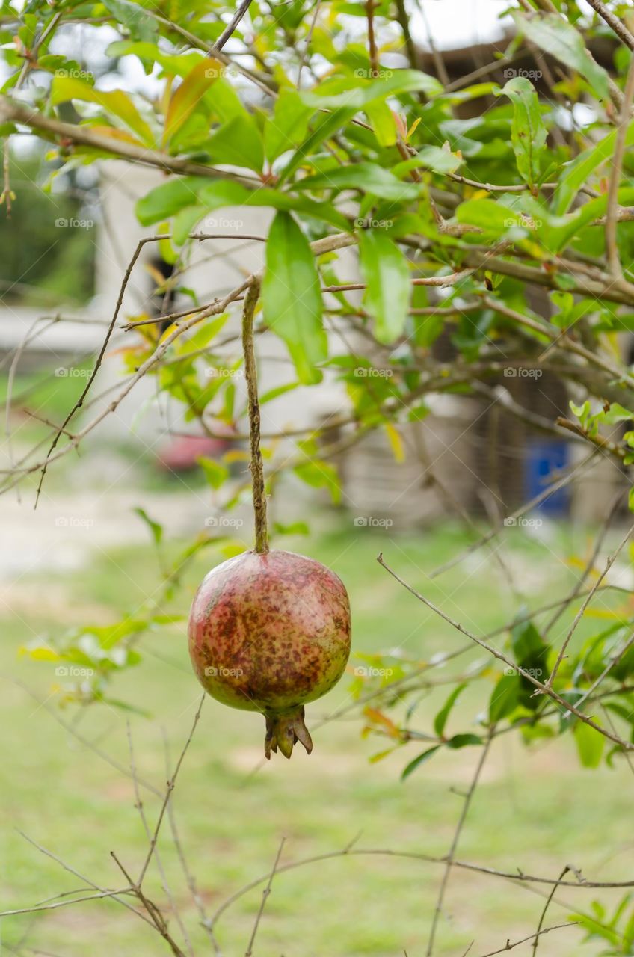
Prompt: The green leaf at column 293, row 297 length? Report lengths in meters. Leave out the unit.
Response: 0.074

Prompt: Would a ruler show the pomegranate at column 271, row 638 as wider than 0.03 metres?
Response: yes

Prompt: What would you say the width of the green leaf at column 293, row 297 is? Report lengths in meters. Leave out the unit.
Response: 0.025

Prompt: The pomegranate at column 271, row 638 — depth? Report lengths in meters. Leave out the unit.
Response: 0.662

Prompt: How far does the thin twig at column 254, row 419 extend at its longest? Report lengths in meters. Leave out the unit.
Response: 0.121

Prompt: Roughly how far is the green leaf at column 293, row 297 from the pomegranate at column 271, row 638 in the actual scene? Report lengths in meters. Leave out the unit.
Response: 0.152

